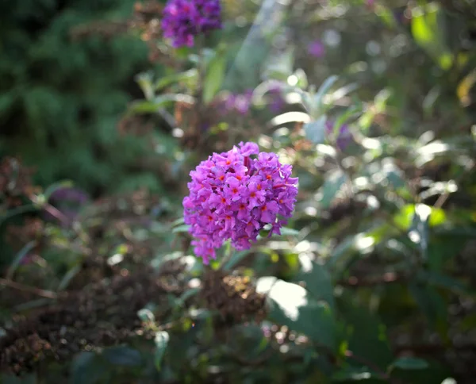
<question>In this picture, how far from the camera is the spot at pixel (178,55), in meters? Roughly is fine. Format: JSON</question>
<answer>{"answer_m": 0.38}</answer>
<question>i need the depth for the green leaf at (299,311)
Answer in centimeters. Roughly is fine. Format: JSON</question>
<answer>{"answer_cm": 31}</answer>
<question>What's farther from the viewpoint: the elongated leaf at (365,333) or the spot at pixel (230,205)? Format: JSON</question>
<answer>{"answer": "elongated leaf at (365,333)"}</answer>
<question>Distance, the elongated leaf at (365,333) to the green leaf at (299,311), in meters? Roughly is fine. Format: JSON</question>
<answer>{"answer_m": 0.07}</answer>
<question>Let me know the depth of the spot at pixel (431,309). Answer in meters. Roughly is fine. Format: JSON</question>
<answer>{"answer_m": 0.37}</answer>
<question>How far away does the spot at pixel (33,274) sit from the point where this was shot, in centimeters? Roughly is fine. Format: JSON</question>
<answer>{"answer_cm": 39}</answer>
